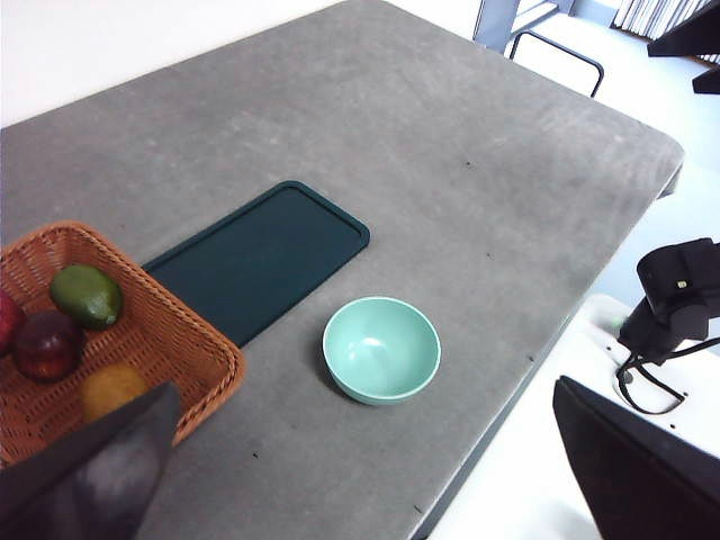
- width across the bowl at pixel 380,345: 11.9 cm
- the red apple at pixel 51,340 z-depth: 46.7 cm
- the green fruit maximum length: 7.6 cm
- range to the green fruit: 50.6 cm
